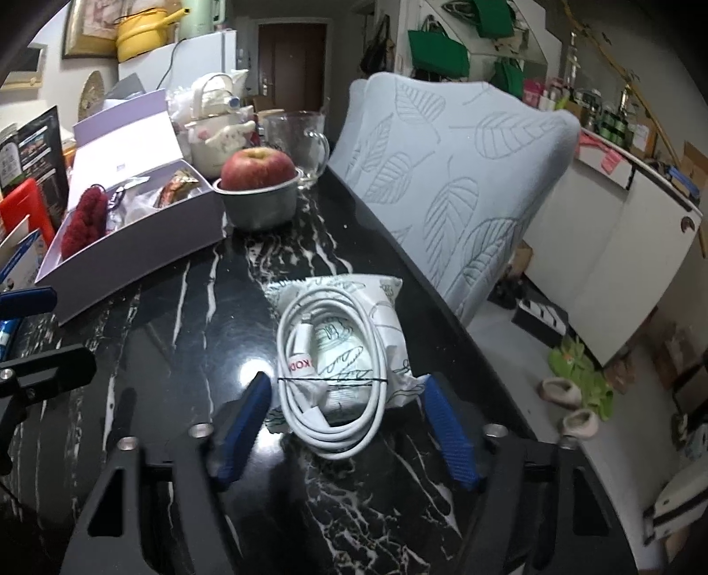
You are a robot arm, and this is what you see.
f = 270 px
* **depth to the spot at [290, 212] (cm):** 24.7
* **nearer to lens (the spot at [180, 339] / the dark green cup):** No dark green cup visible
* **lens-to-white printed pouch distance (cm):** 11.3
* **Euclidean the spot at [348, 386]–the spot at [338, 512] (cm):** 6.1
